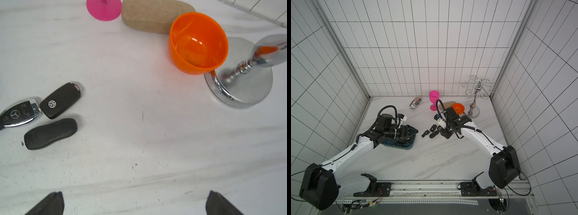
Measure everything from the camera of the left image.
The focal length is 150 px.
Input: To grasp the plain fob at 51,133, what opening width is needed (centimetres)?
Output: Around 3.2cm.
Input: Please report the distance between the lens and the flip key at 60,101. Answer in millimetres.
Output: Around 287mm.
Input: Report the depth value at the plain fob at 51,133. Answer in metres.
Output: Around 0.268m.
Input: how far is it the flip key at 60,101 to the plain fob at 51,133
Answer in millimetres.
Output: Around 57mm.
